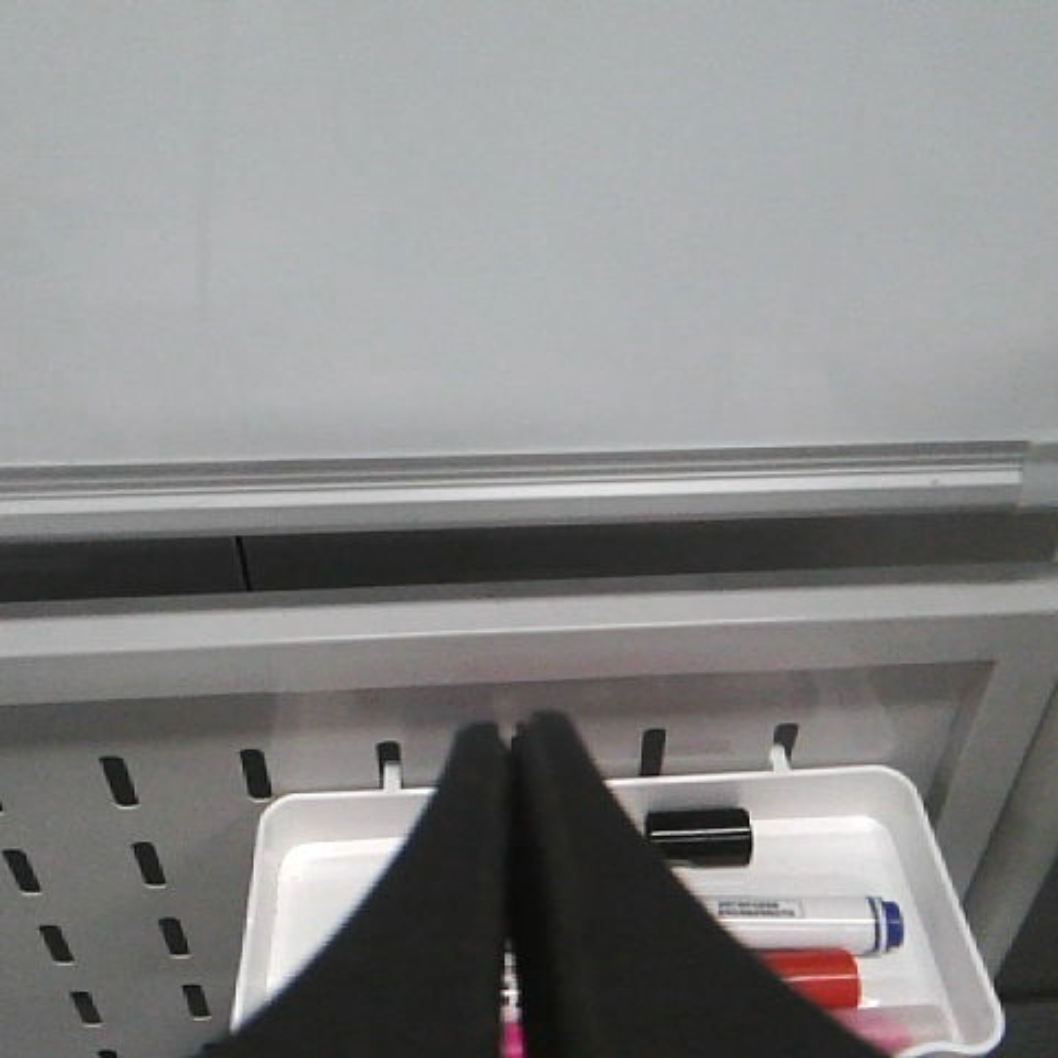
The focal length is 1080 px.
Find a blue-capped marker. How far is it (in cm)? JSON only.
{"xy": [799, 911], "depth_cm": 32.9}
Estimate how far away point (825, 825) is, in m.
0.36
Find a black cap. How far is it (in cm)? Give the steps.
Location: (699, 836)
Endpoints: (698, 810), (698, 865)
Size in pixels = 865 - 810 = 55 px
Real size ~ 1.7 cm
Depth = focal length * real size / size in pixels = 1080 * 1.7 / 55 = 33.4 cm
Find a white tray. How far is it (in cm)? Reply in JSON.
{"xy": [918, 823], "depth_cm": 33.9}
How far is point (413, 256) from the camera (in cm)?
22.6
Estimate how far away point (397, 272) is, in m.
0.23
